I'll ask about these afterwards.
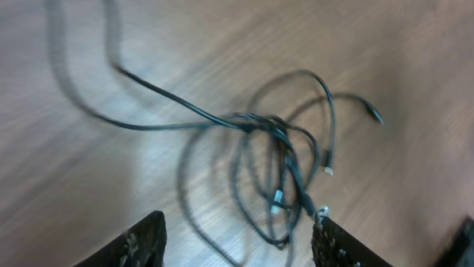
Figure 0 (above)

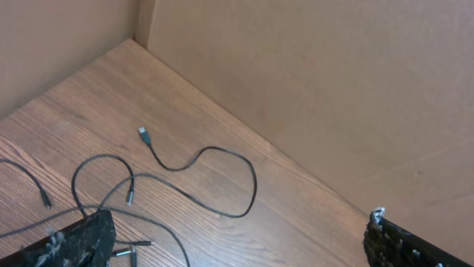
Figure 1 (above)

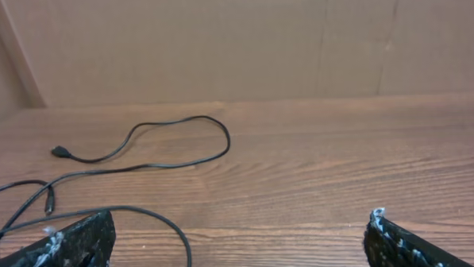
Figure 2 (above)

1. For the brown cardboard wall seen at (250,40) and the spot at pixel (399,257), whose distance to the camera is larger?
Looks like the brown cardboard wall seen at (250,40).
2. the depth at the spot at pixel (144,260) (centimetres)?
27.1 cm from the camera.
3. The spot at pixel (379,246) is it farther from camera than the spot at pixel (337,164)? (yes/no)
No.
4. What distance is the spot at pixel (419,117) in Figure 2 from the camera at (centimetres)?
About 50.2 cm from the camera.
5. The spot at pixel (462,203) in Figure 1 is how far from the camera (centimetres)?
Looks like 56.6 cm.
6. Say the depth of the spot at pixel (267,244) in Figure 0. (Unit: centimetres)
Roughly 30.6 cm from the viewpoint.
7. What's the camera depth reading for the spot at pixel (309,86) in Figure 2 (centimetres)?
60.8 cm.
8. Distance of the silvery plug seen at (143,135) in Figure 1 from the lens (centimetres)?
The depth is 60.4 cm.
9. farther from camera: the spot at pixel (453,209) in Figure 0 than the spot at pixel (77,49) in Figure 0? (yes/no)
Yes.
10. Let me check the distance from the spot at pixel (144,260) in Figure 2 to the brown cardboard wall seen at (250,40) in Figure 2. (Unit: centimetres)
They're about 46.1 cm apart.
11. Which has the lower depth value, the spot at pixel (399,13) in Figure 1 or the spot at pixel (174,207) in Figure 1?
The spot at pixel (399,13) in Figure 1.
